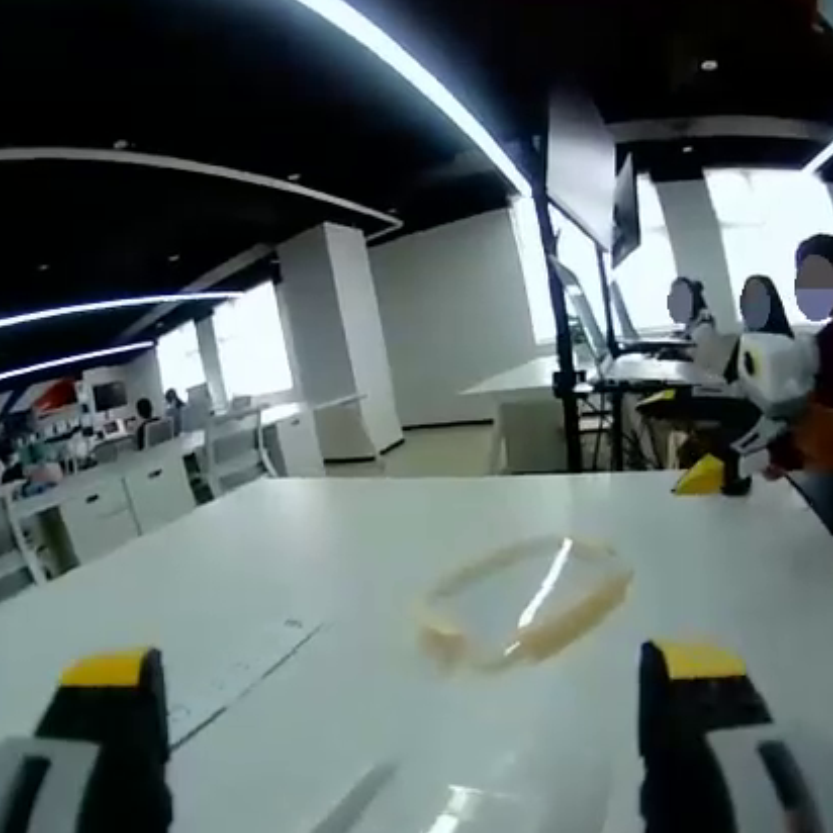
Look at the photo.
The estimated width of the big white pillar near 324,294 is 105 cm.
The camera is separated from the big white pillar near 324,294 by 426 cm.
